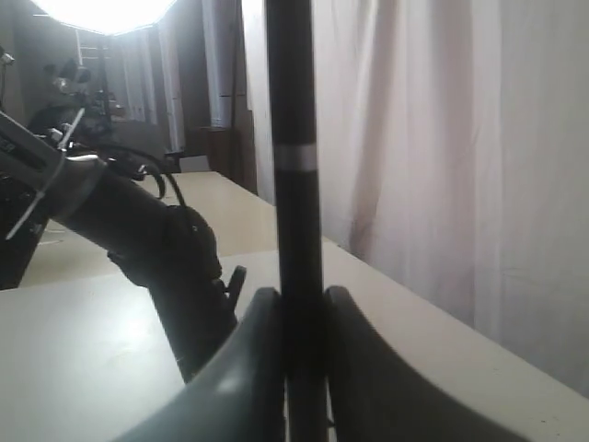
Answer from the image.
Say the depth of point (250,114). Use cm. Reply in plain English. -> Point (250,114) lies at roughly 230.5 cm from the camera.
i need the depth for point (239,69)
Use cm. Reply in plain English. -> The camera sees point (239,69) at a depth of 242.5 cm.
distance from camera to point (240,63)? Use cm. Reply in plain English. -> The camera is separated from point (240,63) by 238.1 cm.
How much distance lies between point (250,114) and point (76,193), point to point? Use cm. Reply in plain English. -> The distance separating point (250,114) and point (76,193) is roughly 199.2 cm.
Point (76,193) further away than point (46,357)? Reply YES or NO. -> NO.
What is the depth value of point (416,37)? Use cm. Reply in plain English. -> Looking through the camera, point (416,37) is about 93.1 cm away.
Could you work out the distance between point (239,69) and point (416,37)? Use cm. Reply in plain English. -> Between point (239,69) and point (416,37), the distance is 163.0 cm.
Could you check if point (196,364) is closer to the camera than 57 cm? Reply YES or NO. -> YES.
